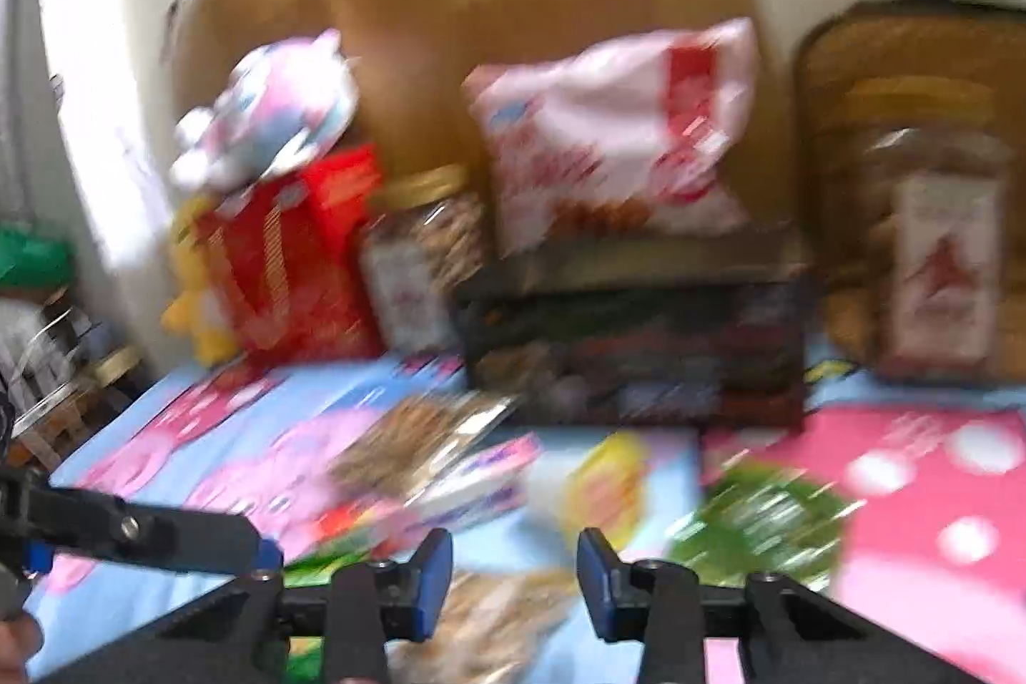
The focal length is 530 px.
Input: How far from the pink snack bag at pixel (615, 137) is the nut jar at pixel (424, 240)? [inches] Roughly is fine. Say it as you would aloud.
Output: Seven inches
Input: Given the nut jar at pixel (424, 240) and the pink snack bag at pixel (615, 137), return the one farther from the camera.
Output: The nut jar
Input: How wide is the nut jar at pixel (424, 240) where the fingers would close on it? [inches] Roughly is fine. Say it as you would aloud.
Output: Four inches
